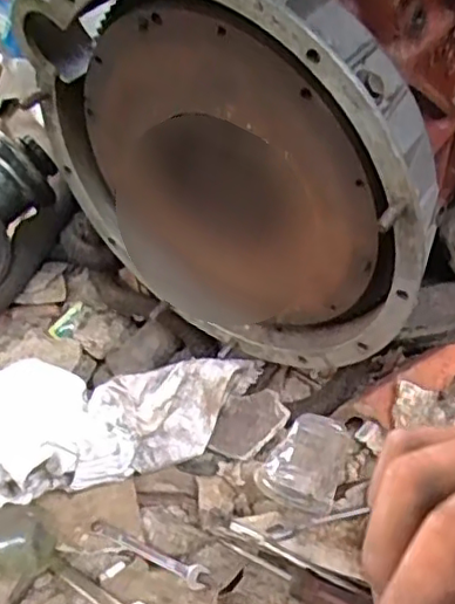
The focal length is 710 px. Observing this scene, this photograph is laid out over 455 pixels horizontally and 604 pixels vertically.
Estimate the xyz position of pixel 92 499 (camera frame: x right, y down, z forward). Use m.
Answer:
(-0.125, 0.185, 0.662)

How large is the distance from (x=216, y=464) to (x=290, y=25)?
1.383 ft

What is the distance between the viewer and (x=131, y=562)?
0.62m

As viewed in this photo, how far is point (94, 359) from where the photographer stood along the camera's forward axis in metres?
0.76

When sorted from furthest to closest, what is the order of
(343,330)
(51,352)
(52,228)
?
(52,228)
(51,352)
(343,330)

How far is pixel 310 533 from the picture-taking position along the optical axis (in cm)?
61.5

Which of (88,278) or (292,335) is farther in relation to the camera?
(88,278)

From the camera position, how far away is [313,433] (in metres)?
0.67

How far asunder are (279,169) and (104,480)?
331mm

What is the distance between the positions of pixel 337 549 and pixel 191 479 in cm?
15.5

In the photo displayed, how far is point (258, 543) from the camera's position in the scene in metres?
0.61

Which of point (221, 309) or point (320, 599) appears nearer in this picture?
point (320, 599)

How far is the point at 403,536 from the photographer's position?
194 mm

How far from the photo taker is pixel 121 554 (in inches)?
24.72

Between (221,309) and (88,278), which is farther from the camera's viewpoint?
(88,278)

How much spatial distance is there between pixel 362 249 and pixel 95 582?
0.36 metres

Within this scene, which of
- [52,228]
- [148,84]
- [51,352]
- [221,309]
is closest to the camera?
[148,84]

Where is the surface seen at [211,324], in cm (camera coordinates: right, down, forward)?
(-1.4, 2.3, 68.4)

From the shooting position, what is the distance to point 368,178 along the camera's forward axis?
46.2 cm

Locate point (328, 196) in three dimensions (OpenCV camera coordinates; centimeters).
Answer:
(7.2, -7.5, 50.1)

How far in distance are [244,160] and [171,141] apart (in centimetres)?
6.4

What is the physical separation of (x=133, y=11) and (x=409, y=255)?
252mm

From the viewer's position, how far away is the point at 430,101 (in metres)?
0.54
